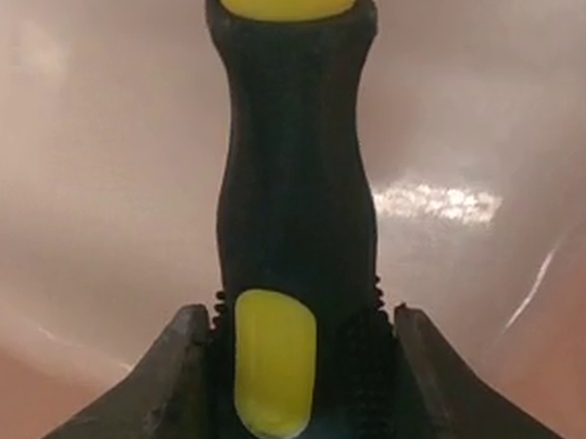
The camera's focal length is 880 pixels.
> Where in the image can you see a screwdriver?
x=295, y=168
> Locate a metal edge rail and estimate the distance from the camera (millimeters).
I can't spot any metal edge rail.
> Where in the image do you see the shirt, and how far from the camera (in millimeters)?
The camera can't see the shirt from here.
